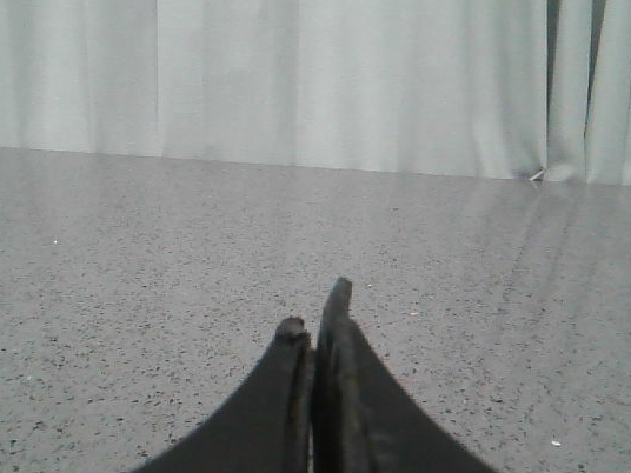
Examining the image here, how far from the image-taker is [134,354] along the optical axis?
318 millimetres

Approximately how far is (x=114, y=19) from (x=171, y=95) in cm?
11.0

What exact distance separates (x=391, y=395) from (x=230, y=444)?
0.027 m

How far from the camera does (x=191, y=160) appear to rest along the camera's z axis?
0.788 m

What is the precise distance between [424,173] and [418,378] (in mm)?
520

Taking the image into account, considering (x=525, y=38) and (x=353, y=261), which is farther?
(x=525, y=38)

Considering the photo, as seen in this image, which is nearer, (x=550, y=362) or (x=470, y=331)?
(x=550, y=362)

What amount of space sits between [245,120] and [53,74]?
24.8 centimetres

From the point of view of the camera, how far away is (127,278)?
1.356 ft

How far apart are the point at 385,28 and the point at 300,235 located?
1.123 feet

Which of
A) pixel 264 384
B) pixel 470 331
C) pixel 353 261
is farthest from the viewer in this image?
pixel 353 261

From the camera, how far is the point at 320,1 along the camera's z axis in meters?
0.711

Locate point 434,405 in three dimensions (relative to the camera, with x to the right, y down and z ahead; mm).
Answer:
(59, 84, 287)

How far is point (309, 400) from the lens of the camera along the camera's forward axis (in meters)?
0.103

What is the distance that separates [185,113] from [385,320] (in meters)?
0.496

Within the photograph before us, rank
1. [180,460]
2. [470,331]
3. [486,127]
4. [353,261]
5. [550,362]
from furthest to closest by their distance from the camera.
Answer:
[486,127], [353,261], [470,331], [550,362], [180,460]

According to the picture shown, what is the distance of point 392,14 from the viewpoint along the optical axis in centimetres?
71.5

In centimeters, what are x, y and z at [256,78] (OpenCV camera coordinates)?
(-7.7, -20.4, 74.4)

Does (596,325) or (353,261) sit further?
(353,261)

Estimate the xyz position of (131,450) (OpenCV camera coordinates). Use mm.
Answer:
(-77, 89, 246)

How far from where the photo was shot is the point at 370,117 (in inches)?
30.06

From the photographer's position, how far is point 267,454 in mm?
68

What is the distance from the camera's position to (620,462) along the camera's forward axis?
255 millimetres
